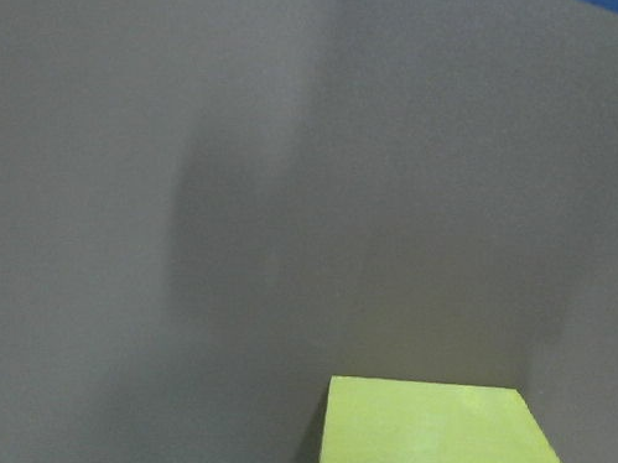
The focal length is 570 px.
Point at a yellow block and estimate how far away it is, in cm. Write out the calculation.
Location: (387, 426)
Edge pixels: (326, 424), (536, 424)
Size in pixels = 536 − 326 = 210 px
Physical size ≈ 6.1 cm
Distance = focal length × physical size ÷ size in pixels = 570 × 6.1 ÷ 210 = 16.6 cm
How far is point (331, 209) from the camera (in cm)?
18.2
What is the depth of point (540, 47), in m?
0.179
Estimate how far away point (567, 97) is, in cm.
18.1
